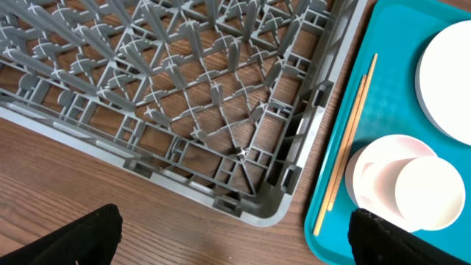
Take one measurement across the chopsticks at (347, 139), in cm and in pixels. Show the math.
Actual size: about 27.5 cm
Opposite edges: (317, 235), (375, 54)
Apparent size = sqrt((375 - 317)^2 + (235 - 54)^2) = 190 px
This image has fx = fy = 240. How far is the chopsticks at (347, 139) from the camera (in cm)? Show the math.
Distance = focal length * actual size / apparent size = 240 * 27.5 / 190 = 34.7 cm
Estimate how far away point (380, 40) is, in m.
0.36
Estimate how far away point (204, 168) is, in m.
0.33
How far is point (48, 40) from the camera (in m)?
0.33
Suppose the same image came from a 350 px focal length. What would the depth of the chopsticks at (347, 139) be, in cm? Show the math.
Distance = focal length * actual size / apparent size = 350 * 27.5 / 190 = 50.7 cm
